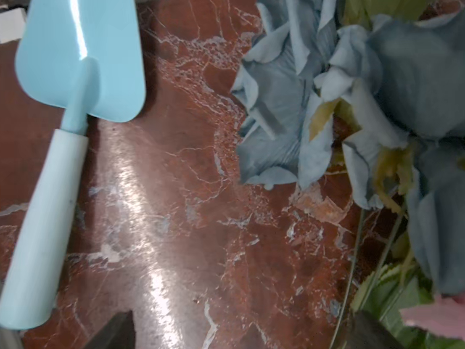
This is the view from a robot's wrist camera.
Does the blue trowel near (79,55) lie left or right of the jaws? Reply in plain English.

With respect to the fingers, the blue trowel near (79,55) is located on the left.

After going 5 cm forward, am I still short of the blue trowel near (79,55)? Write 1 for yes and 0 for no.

1

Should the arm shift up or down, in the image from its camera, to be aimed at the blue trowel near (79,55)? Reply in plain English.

For the jaws to point directly at the blue trowel near (79,55), the camera frame direction is up.

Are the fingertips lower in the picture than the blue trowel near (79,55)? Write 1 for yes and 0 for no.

1.

